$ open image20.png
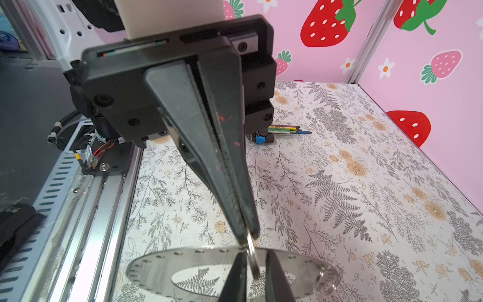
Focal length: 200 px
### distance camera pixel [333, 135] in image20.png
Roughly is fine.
roughly 52 cm

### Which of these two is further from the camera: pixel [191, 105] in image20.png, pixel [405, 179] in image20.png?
pixel [405, 179] in image20.png

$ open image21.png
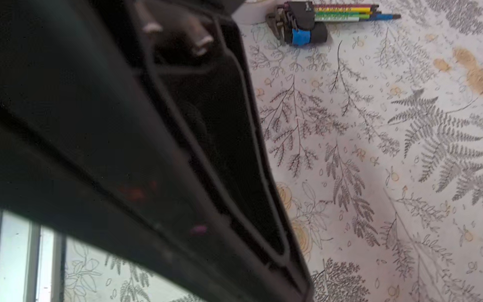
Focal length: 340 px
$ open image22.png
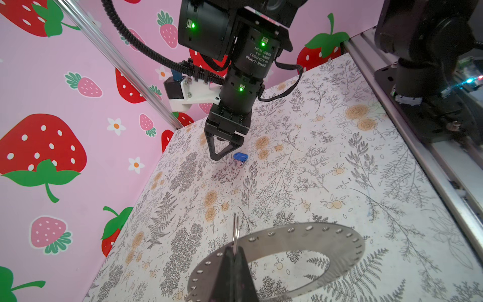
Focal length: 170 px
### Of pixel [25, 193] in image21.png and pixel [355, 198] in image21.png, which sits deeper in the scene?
pixel [355, 198] in image21.png

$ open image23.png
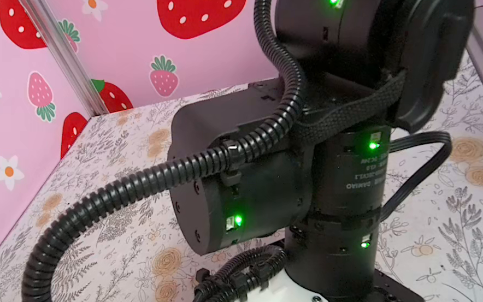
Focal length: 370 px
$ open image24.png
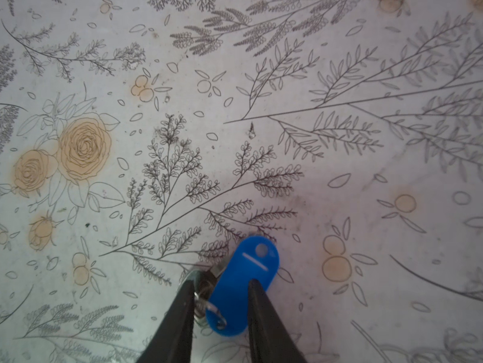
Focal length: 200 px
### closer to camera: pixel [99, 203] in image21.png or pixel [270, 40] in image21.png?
pixel [99, 203] in image21.png

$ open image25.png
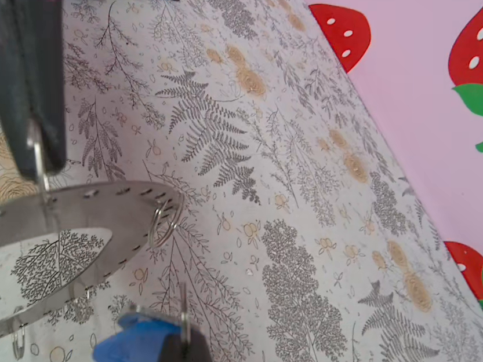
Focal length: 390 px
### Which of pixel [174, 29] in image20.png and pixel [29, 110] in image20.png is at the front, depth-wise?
pixel [174, 29] in image20.png

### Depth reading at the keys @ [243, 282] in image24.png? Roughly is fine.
roughly 10 cm

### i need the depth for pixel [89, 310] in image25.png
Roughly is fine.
roughly 25 cm

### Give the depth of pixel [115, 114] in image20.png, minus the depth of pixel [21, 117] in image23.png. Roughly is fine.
-57 cm

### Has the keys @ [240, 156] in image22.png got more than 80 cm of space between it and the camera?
no

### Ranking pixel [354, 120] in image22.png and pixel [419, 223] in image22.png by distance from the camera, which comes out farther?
pixel [354, 120] in image22.png

